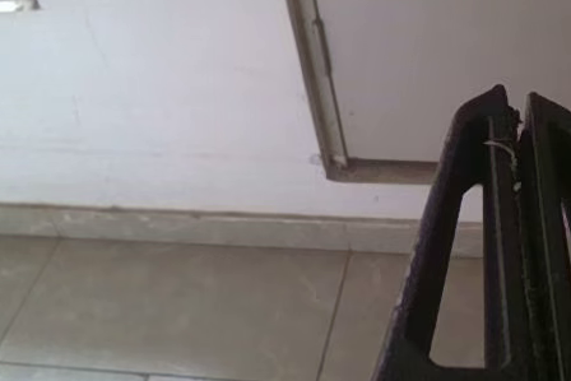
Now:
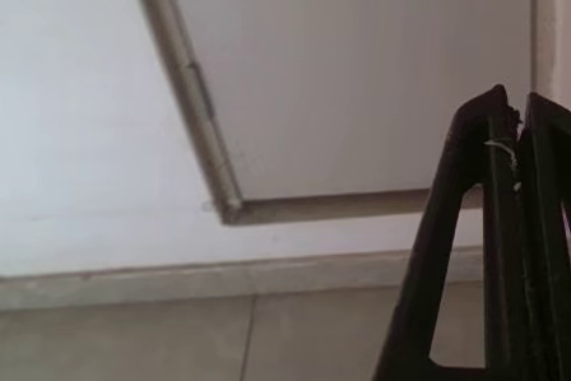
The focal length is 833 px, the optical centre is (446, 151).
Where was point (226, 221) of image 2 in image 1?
[330, 176]
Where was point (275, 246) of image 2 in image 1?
[374, 206]
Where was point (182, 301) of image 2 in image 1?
[281, 249]
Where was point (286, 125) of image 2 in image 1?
[398, 89]
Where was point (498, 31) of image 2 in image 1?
out of view
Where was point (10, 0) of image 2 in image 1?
out of view
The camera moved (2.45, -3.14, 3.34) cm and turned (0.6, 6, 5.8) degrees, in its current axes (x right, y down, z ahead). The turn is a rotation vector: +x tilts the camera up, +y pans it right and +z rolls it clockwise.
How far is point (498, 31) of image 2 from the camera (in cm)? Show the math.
Same point in image 1: out of view, so can't triangulate
Estimated depth ~ 120.9 cm
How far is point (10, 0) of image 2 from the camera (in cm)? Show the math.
Same point in image 1: out of view, so can't triangulate
Estimated depth ~ 111.7 cm
